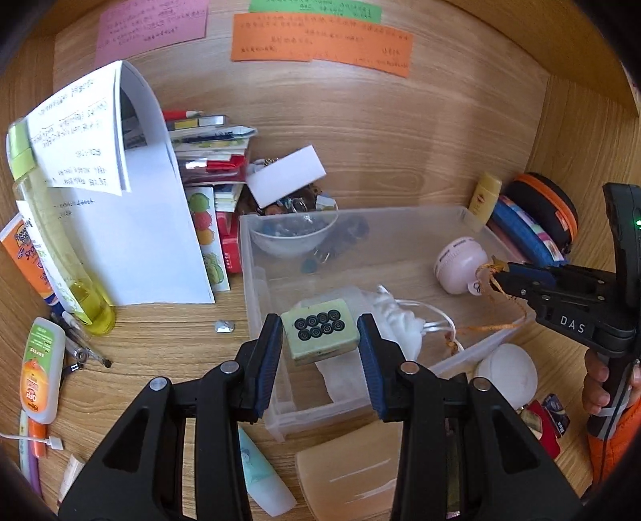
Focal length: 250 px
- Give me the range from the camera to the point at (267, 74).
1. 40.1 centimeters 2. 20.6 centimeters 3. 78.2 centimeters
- 2
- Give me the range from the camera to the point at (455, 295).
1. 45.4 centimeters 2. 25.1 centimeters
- 2
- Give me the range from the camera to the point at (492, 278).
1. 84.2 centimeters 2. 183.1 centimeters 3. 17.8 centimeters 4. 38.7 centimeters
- 3
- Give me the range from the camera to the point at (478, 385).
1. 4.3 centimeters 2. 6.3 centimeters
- 2
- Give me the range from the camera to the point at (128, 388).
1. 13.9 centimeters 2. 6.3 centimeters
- 1
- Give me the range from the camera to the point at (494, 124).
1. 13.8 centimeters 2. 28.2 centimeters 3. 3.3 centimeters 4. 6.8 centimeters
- 2
